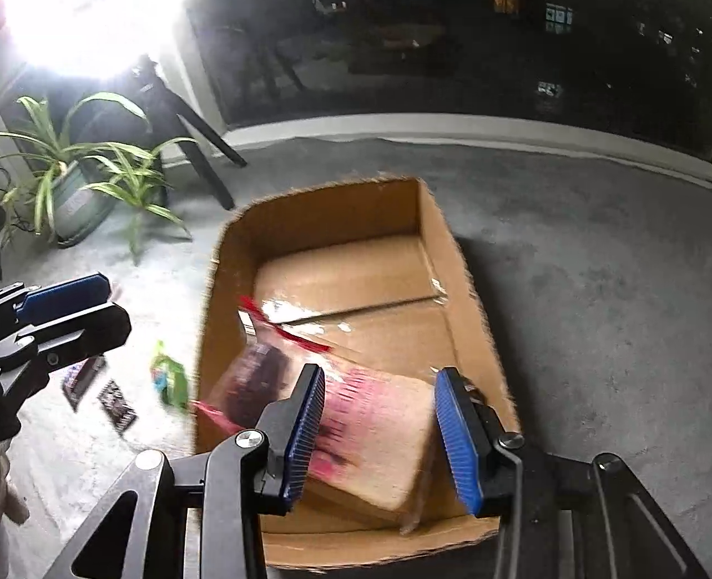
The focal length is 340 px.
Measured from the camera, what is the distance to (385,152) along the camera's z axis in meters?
0.40

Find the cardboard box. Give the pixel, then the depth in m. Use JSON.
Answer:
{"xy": [353, 215], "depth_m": 0.296}

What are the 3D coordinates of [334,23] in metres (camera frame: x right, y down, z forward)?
(-0.032, -0.331, 0.331)

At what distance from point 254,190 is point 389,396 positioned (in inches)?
12.33

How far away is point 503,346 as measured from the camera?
237mm

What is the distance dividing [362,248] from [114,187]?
1.010ft

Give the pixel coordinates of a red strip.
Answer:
[303,341]

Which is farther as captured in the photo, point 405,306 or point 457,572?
point 405,306

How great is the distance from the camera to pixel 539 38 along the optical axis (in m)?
0.29

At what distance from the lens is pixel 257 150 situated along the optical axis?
1.502ft

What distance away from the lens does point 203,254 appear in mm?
346

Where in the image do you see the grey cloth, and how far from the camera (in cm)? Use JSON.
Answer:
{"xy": [625, 326], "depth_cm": 22.4}

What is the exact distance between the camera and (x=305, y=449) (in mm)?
88

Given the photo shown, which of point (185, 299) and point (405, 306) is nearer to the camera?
point (405, 306)

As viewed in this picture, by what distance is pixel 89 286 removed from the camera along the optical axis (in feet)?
0.42

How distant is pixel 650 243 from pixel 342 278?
33.1 cm

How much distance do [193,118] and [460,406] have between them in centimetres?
41.2

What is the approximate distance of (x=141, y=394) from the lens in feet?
0.84

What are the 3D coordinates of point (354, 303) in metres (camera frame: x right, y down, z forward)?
(-0.001, 0.011, 0.274)

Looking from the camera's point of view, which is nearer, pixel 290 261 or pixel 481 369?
pixel 481 369
